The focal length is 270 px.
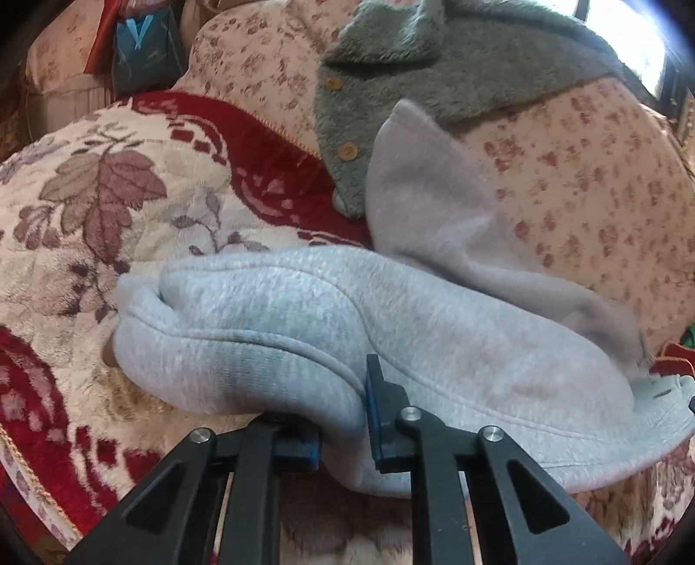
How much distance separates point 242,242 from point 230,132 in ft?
0.58

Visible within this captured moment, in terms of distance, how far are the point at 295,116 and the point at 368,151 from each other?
13.4 centimetres

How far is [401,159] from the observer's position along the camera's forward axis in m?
0.23

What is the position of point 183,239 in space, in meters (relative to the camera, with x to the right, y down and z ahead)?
(-0.165, -0.053, 0.233)

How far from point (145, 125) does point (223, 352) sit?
35.3 cm

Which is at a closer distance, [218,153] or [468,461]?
[468,461]

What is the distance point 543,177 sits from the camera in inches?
11.76

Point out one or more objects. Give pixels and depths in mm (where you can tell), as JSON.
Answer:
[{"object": "pants", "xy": [270, 330]}, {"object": "fuzzy grey-green jacket", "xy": [390, 87], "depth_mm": 282}, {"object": "plush blanket", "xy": [87, 226]}, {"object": "flowered cushion", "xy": [587, 174]}]

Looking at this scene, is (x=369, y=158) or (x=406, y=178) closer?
(x=406, y=178)

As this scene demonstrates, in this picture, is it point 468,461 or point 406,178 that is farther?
point 406,178

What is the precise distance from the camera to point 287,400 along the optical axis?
0.07m

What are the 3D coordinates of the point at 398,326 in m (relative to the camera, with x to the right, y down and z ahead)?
(0.029, 0.019, 0.144)

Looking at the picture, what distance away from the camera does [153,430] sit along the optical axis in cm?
11.6

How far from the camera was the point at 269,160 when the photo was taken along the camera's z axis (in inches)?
12.93

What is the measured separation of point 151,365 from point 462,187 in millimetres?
283

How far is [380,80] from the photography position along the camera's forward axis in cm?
28.7

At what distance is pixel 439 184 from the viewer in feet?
0.78

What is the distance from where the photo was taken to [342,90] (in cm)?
30.8
